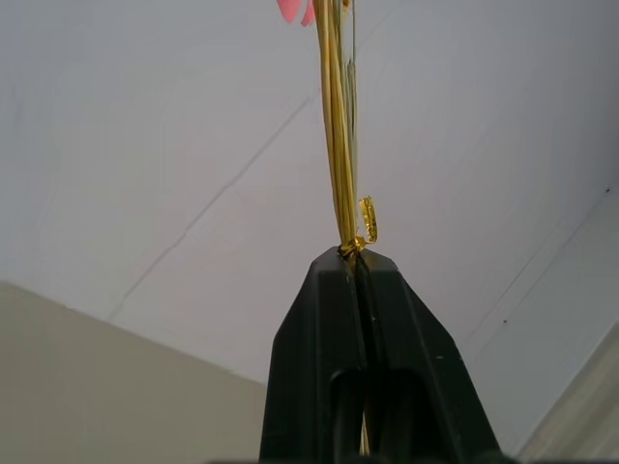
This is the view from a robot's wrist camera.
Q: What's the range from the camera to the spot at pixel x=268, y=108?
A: ~48.9 centimetres
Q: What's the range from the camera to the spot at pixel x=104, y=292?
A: ~47.3 centimetres
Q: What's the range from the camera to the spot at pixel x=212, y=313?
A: ~59.2 centimetres
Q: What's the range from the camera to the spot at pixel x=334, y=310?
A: ~6.9 centimetres
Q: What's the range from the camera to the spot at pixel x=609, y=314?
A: ~92.9 centimetres
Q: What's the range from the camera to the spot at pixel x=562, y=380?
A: ~93.0 centimetres
